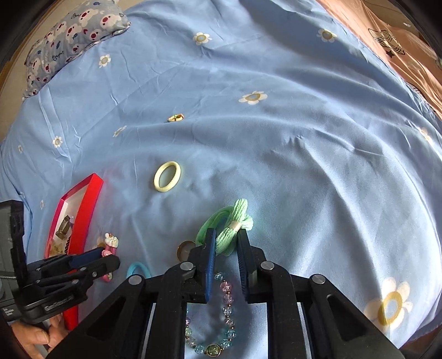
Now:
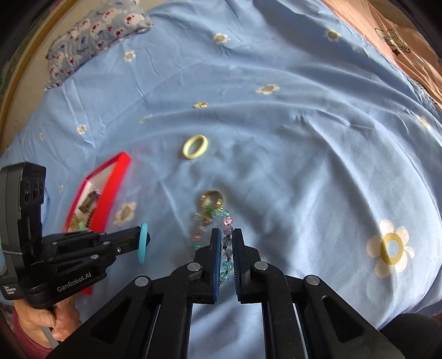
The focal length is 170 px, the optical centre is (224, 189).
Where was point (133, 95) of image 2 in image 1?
[107, 104]
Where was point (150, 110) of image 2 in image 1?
[125, 121]
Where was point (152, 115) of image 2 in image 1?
[126, 127]
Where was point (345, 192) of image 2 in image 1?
[347, 247]
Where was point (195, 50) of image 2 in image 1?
[174, 52]
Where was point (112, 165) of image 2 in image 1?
[85, 187]
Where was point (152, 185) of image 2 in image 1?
[124, 220]
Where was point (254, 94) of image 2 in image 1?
[237, 103]
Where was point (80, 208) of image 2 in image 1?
[57, 234]
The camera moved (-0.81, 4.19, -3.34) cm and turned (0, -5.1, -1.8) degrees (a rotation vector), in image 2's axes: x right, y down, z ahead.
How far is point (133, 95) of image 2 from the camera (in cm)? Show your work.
Match in image 1: (107, 104)
Lens distortion: too large to triangulate
Depth by eye: about 44.4 cm
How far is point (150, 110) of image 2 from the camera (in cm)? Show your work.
Match in image 1: (125, 121)
Lens distortion: too large to triangulate
Depth by eye: about 42.5 cm
